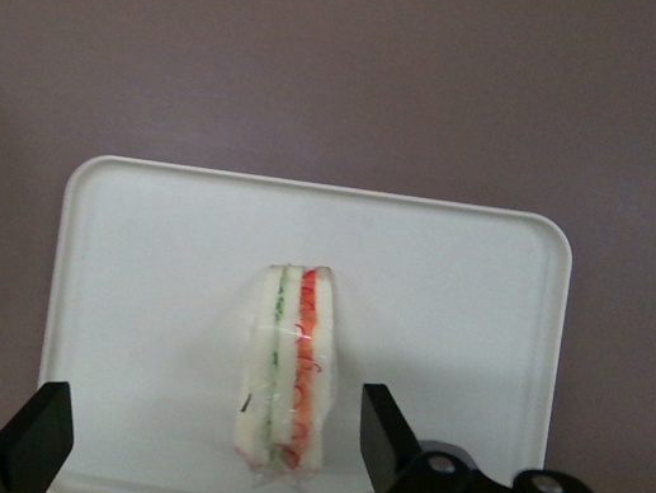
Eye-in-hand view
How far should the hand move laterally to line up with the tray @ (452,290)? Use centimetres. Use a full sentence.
The lateral shift required before the jaws line up with the tray @ (452,290) is 15.9 centimetres to the right.
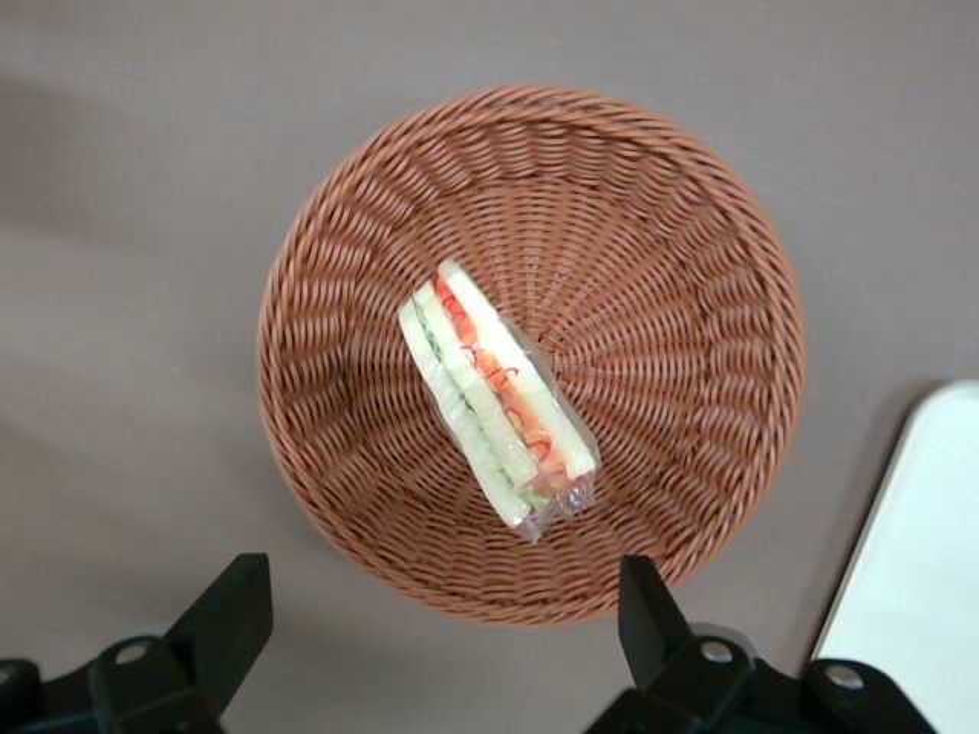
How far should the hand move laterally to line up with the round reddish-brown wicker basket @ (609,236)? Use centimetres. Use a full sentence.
The lateral shift required before the jaws line up with the round reddish-brown wicker basket @ (609,236) is 8.0 centimetres to the right.
